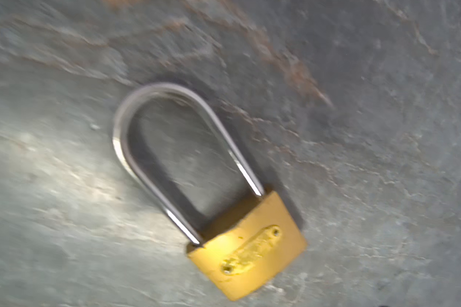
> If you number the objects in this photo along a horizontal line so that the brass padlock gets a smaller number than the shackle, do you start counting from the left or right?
Right
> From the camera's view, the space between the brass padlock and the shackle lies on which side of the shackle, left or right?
Right
